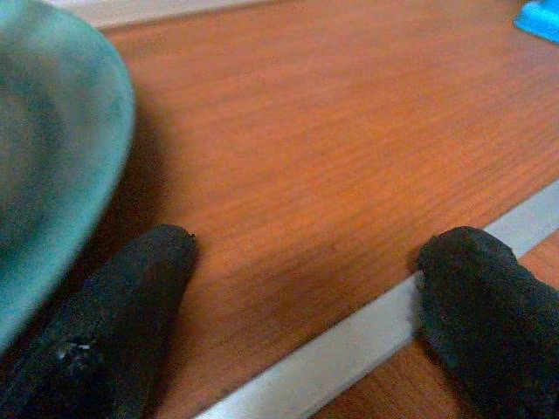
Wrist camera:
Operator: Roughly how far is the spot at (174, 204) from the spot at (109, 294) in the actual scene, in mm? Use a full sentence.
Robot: The distance from the spot at (174, 204) to the spot at (109, 294) is 57 millimeters.
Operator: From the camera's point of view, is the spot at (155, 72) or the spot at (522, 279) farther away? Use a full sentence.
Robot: Depth comparison of the spot at (522, 279) and the spot at (155, 72): the farther is the spot at (155, 72).
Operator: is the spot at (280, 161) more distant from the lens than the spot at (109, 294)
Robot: Yep
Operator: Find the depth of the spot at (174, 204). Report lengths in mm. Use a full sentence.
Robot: From where the picture was taken, the spot at (174, 204) is about 118 millimeters away.
